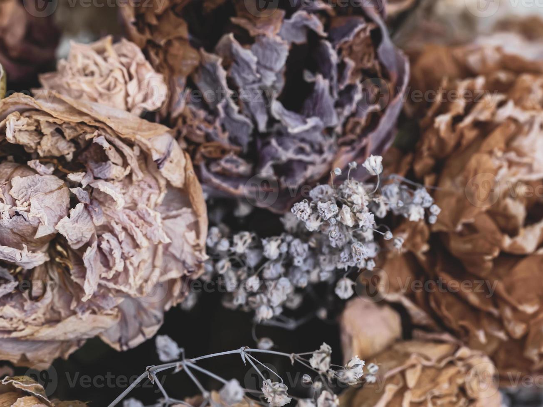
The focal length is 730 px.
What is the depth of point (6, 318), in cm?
20.5
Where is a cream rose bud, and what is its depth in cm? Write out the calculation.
Position in the image: (109, 76)
Endpoints: (40, 75), (167, 90)
Apparent size = √((167 - 40)² + (90 - 75)²) = 128 px
Actual size ≈ 3.7 cm
Depth = focal length · actual size / apparent size = 730 · 3.7 / 128 = 21.1 cm
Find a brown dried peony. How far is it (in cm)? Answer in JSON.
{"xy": [59, 229], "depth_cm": 19.3}
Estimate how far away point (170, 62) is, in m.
0.218
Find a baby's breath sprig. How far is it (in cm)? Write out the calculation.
Position in the image: (316, 242)
Endpoints: (223, 288), (422, 186)
Apparent size = √((422 - 223)² + (288 - 186)²) = 224 px
Actual size ≈ 6.8 cm
Depth = focal length · actual size / apparent size = 730 · 6.8 / 224 = 22.2 cm
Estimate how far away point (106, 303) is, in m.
0.207
